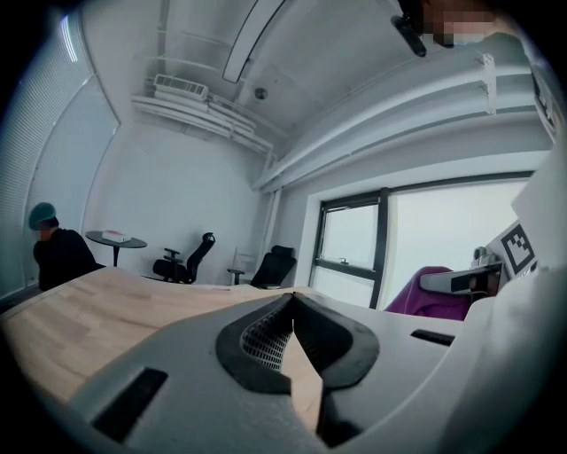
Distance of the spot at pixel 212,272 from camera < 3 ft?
nope
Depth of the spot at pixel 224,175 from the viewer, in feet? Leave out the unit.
7.1
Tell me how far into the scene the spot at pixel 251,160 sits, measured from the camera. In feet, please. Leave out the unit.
8.0
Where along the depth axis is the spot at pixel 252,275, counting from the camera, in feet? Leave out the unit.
7.1
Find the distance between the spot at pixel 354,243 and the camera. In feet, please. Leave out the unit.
4.7
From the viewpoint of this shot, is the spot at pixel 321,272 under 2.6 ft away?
nope
